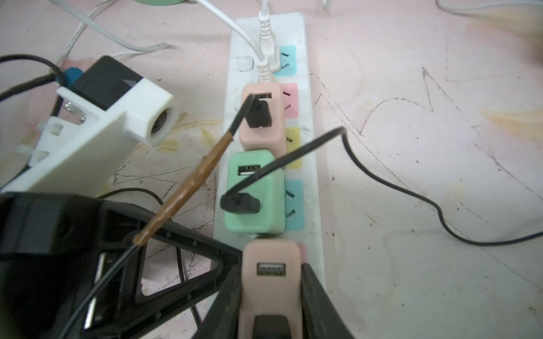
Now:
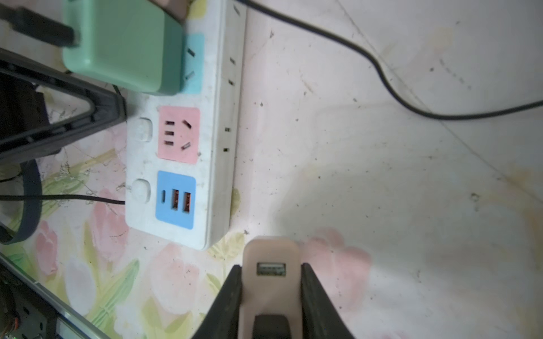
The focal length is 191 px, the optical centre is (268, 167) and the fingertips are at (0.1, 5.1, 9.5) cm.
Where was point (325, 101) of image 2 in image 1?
[389, 231]
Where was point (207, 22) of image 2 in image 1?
[303, 171]
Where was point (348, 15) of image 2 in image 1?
[389, 170]
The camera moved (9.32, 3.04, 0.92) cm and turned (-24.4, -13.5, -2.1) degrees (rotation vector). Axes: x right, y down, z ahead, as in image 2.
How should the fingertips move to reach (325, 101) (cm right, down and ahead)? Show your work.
Same point in image 1: (389, 231)
Lens distortion: small
Corrected for the turn = (389, 231) rotated by (24.4, 13.5, 2.1) degrees = (453, 157)
Parallax in x = 453 - 325 = 128 px
Pixels from centre = 453 - 268 = 185 px
Depth = (focal length * move right - pixels from centre * move ahead) / parallax = (191 * 9.32 - 185 * 0.92) / 128 = (1780.12 - 170.2) / 128 = 1609.92 / 128 = 12.6 cm
Right of the camera ≈ 3.8 cm
Down from the camera ≈ -4.1 cm
From the fingertips = (right, down, depth) - fingertips = (3.8, -4.1, 12.6) - (0.1, 5.1, 9.5) = (3.7, -9.2, 3.1) cm
Would the fingertips close on that exact spot? no
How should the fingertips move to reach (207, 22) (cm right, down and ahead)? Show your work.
Same point in image 1: (303, 171)
Lens distortion: small
Corrected for the turn = (303, 171) rotated by (24.4, 13.5, 2.1) degrees = (360, 84)
Parallax in x = 360 - 207 = 153 px
Pixels from centre = 360 - 268 = 92 px
Depth = (focal length * move right - pixels from centre * move ahead) / parallax = (191 * 9.32 - 92 * 0.92) / 153 = (1780.12 - 84.64) / 153 = 1695.48 / 153 = 11.1 cm
Right of the camera ≈ -3.6 cm
Down from the camera ≈ -7.9 cm
From the fingertips = (right, down, depth) - fingertips = (-3.6, -7.9, 11.1) - (0.1, 5.1, 9.5) = (-3.7, -13.0, 1.6) cm
Would the fingertips close on that exact spot? no
